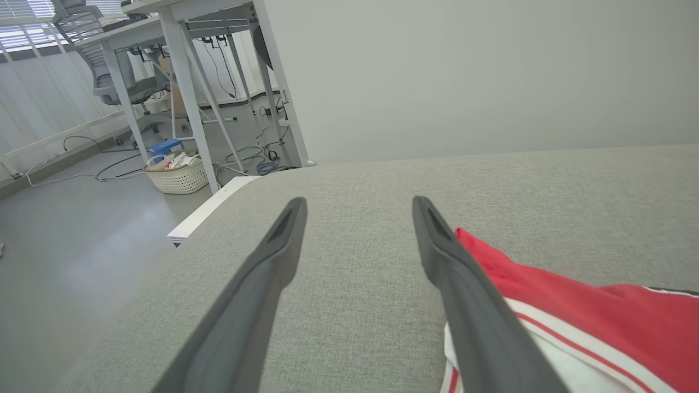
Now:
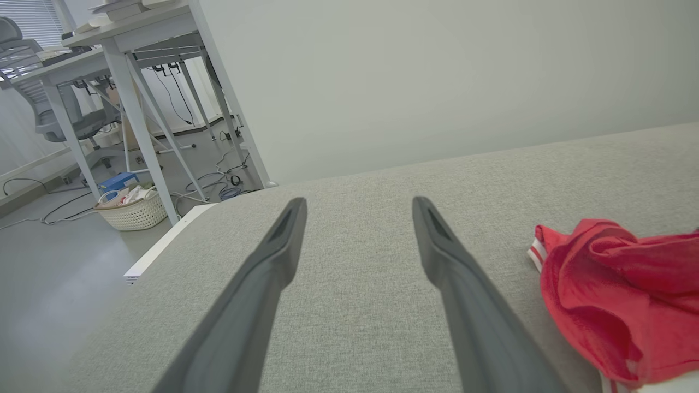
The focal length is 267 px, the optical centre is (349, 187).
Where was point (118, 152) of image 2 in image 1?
[166, 119]
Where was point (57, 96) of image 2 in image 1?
[114, 61]
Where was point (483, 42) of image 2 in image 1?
[555, 28]
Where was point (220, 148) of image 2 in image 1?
[259, 122]
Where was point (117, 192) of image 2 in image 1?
[163, 156]
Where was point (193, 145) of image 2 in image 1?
[234, 118]
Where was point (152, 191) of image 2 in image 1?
[196, 159]
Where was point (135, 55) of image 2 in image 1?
[188, 25]
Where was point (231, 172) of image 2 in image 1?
[269, 147]
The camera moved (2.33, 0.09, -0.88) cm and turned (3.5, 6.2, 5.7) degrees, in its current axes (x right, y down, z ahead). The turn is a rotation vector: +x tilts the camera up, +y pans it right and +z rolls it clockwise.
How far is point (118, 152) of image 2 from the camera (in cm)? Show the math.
Same point in image 1: (166, 119)
Lens distortion: too large to triangulate
Estimated depth ≈ 229.1 cm
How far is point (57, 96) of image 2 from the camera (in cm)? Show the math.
Same point in image 1: (114, 61)
Lens distortion: too large to triangulate
Estimated depth ≈ 122.7 cm
